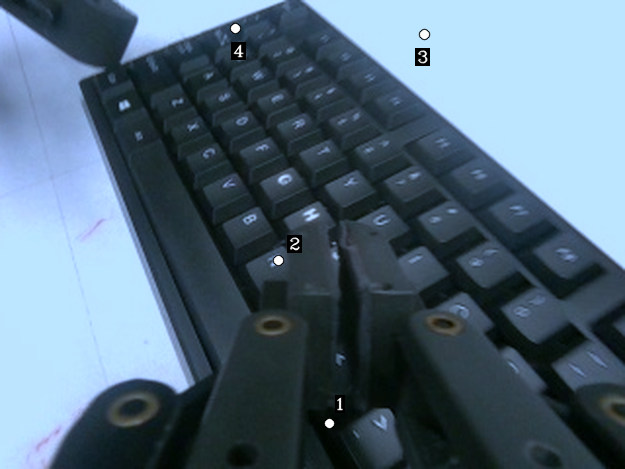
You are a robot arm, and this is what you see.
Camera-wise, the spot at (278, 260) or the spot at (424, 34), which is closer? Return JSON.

{"answer": "spot at (278, 260)"}

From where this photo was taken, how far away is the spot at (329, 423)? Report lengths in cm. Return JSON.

{"answer_cm": 9.7}

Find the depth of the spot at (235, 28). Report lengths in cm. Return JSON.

{"answer_cm": 21.4}

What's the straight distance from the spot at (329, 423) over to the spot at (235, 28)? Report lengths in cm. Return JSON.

{"answer_cm": 19.4}

